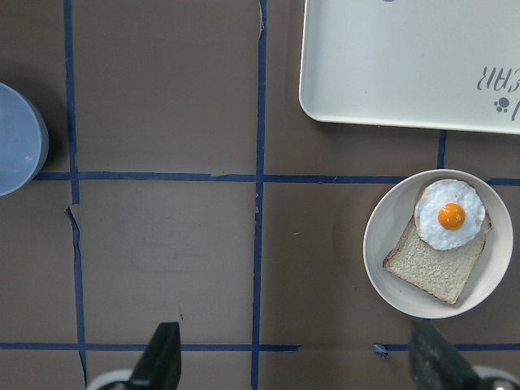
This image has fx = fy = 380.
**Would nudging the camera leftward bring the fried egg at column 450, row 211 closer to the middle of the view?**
No

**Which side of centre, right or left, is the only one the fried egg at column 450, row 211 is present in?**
Right

